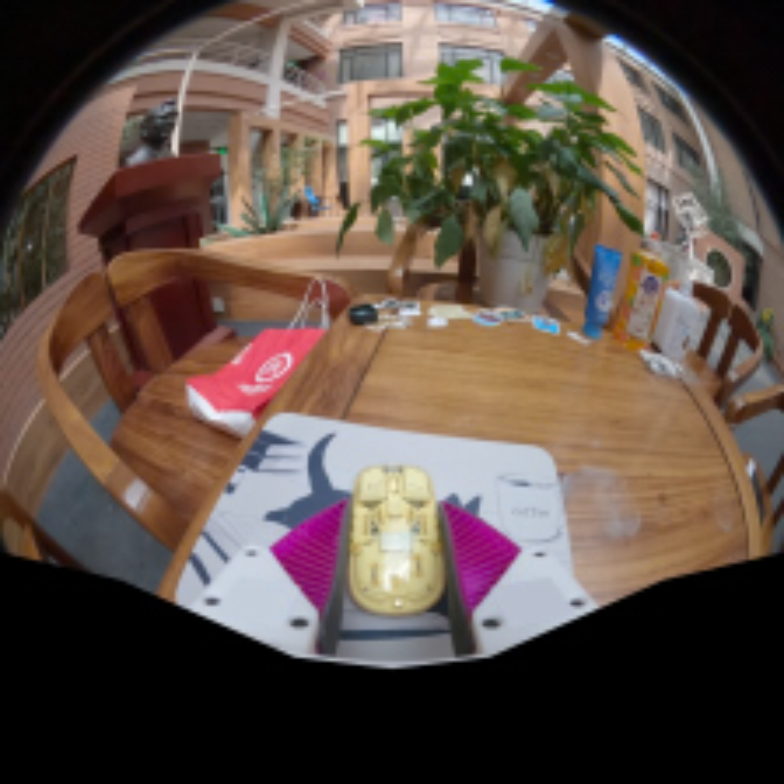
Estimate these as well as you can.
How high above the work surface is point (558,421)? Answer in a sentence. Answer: Point (558,421) is 0.0 inches above the work surface.
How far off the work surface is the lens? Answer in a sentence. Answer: The camera is 7.8 inches above the work surface.
